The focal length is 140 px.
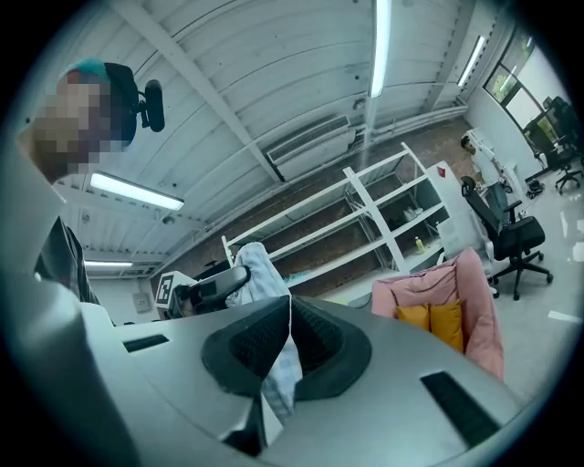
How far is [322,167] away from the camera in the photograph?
221.3cm

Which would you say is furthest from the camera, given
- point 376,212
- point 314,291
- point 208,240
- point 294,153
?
point 208,240

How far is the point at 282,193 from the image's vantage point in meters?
2.494

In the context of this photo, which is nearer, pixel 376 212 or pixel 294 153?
pixel 376 212

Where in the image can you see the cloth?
(279, 373)

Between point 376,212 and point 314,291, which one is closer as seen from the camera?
point 376,212

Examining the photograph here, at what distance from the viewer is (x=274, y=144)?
183.9 centimetres

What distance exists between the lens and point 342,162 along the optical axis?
2.294 metres

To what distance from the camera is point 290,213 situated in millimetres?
1848

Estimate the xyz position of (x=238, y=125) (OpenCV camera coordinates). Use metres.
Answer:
(-0.575, -1.110, 1.199)

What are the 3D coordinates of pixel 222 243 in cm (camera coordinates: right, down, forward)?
(-147.4, 28.6, 268.3)

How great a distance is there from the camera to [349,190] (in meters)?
2.063

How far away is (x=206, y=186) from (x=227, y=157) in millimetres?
676

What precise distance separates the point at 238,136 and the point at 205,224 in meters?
2.304

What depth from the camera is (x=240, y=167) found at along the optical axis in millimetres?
1983

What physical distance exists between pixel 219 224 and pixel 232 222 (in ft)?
0.864

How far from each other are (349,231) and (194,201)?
8.885 ft

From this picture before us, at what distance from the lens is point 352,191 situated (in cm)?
211.8
